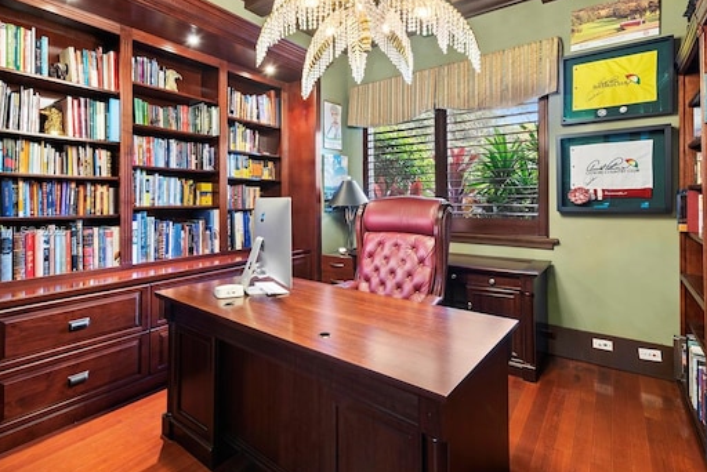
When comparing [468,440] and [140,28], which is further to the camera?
[140,28]

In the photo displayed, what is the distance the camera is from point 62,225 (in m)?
2.49

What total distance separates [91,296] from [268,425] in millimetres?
1291

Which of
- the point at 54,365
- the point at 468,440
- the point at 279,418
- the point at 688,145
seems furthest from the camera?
the point at 688,145

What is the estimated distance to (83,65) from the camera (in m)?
2.36

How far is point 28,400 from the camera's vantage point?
1.93m

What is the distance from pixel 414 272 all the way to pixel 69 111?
2.30m

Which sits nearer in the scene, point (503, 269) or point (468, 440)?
point (468, 440)

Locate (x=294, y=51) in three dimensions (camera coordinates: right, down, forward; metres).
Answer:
(-0.50, -1.55, 3.33)

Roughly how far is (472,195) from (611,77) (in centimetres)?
123

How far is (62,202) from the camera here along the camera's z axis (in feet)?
7.71

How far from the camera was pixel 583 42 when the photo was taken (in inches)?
116

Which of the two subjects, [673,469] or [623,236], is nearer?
[673,469]

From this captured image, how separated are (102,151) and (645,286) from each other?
371 centimetres

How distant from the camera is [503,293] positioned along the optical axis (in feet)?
9.15

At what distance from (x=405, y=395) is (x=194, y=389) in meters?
1.21

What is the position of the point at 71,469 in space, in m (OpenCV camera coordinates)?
(-1.28, 1.06, 1.75)

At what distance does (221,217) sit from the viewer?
3167 millimetres

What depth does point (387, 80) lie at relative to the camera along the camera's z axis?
380 cm

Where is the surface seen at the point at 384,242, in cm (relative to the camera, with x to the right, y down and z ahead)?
(19, 4, 258)

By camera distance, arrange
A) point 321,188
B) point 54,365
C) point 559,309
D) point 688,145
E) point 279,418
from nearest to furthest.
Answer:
point 279,418 < point 54,365 < point 688,145 < point 559,309 < point 321,188

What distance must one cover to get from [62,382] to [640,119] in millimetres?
3869

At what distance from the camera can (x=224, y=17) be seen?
107 inches
